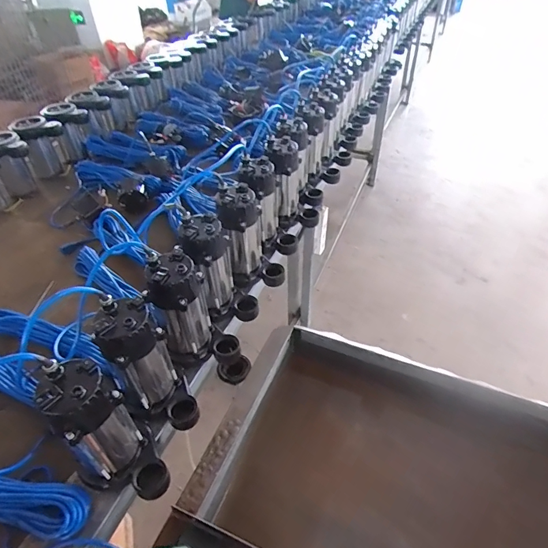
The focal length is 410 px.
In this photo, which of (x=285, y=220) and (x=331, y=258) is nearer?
(x=285, y=220)

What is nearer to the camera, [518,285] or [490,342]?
[490,342]

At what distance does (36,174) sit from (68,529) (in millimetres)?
1182

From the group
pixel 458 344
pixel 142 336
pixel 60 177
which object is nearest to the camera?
pixel 142 336

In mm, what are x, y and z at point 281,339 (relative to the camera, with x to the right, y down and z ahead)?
(16, 144, 893)

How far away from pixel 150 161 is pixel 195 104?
2.312ft

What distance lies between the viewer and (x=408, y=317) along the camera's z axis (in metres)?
2.013

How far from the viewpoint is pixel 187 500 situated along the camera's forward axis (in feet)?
2.188

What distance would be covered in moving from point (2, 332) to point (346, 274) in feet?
5.033

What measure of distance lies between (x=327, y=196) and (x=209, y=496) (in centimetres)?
233.2

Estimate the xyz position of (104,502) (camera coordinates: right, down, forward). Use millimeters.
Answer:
(-275, 372, 659)

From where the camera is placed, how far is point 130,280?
1.199 meters

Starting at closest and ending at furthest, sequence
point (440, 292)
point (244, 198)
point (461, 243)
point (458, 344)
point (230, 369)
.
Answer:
point (244, 198)
point (230, 369)
point (458, 344)
point (440, 292)
point (461, 243)

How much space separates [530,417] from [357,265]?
134.5 centimetres

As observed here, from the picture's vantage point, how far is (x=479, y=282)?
7.351 ft

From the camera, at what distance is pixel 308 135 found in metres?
1.199

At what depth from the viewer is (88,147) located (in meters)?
1.581

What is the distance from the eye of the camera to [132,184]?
125.3cm

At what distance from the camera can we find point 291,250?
1.100 m

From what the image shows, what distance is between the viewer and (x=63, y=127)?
145.8 centimetres

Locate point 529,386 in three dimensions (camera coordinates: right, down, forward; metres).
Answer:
(1.138, 0.503, 1.808)

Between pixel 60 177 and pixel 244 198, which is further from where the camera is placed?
pixel 60 177

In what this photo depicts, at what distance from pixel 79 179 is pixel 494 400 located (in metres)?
1.466
